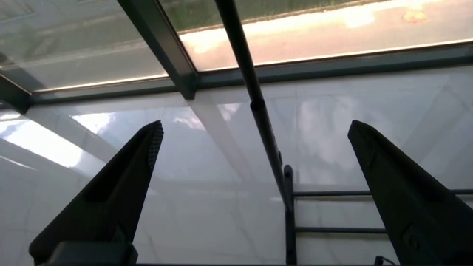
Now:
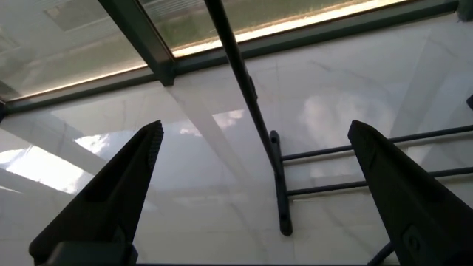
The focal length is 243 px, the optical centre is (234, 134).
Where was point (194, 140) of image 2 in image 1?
[213, 161]
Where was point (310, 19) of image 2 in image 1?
[333, 52]
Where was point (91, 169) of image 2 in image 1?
hidden
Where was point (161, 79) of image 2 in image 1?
[182, 91]
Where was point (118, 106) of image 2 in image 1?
[141, 113]
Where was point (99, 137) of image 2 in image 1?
hidden
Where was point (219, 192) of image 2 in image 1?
[234, 217]
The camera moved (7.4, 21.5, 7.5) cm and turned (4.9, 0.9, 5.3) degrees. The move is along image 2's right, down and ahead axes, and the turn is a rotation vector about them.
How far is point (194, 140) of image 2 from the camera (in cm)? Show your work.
Same point in image 1: (213, 161)
Lens distortion: small
Corrected for the turn = (213, 161) rotated by (-4.9, -0.9, -5.3) degrees = (212, 184)
Parallax in y = 184 - 140 = 44 px
Pixels from centre = 184 - 134 = 50 px
Depth = (focal length * move down - pixels from centre * move ahead) / parallax = (243 * 21.5 - 50 * 7.5) / 44 = (5224.5 - 375) / 44 = 4849.5 / 44 = 110.2 cm
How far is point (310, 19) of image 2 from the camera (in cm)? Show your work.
Same point in image 1: (333, 52)
Lens distortion: small
Corrected for the turn = (333, 52) rotated by (-4.9, -0.9, -5.3) degrees = (319, 67)
Parallax in y = 67 - 19 = 48 px
Pixels from centre = 67 - 134 = -67 px
Depth = (focal length * move down - pixels from centre * move ahead) / parallax = (243 * 21.5 - (-67) * 7.5) / 48 = (5224.5 - (-502.5)) / 48 = 5727 / 48 = 119.3 cm
